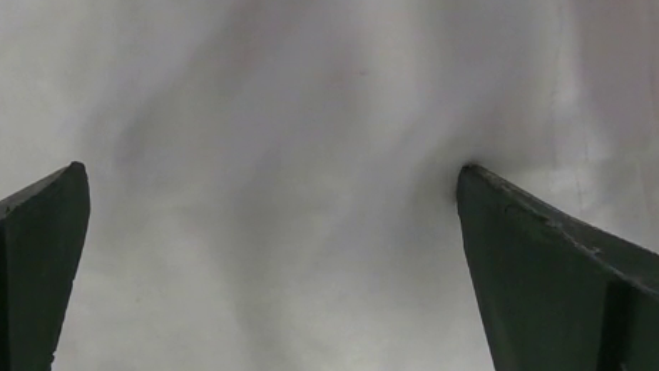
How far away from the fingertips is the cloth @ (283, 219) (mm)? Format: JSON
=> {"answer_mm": 16}
